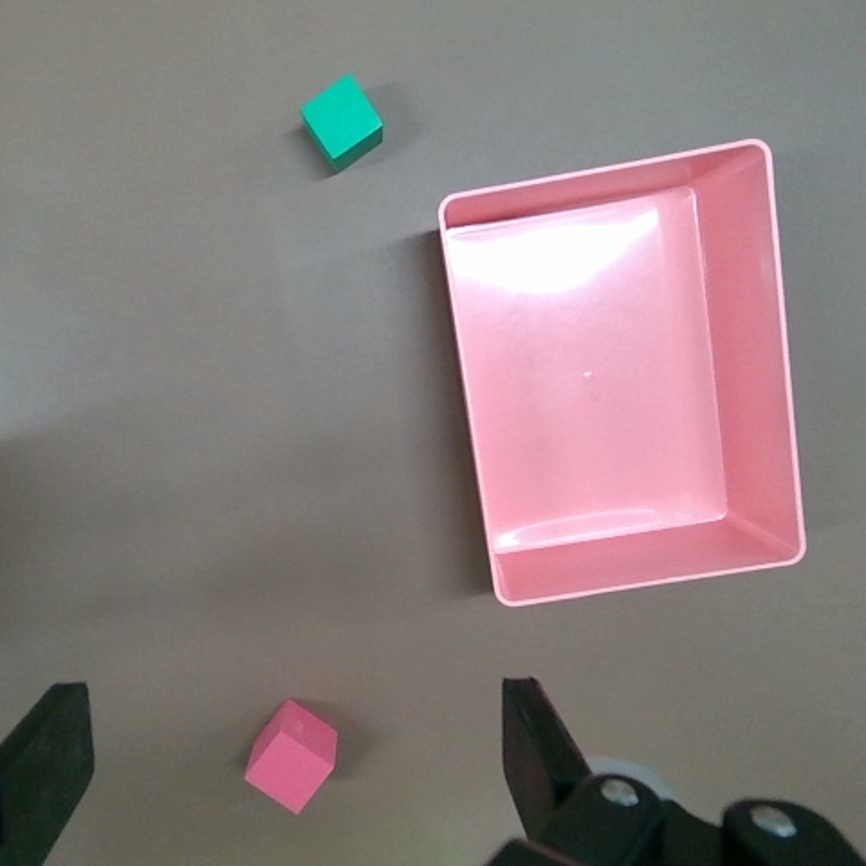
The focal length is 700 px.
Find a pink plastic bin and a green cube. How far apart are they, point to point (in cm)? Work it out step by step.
Pink plastic bin: pixel (617, 293), depth ≈ 60.5 cm
Green cube: pixel (341, 118), depth ≈ 55.1 cm
Gap in the image plane ≈ 27.2 cm
Depth gap = 60.5 - 55.1 = 5.4 cm
Total distance = sqrt(gap in the image plane^2 + depth gap^2) = sqrt(27.2^2 + 5.4^2) = 27.7 cm
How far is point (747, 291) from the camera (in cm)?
54.7
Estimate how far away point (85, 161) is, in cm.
61.0
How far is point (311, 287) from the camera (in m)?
0.62
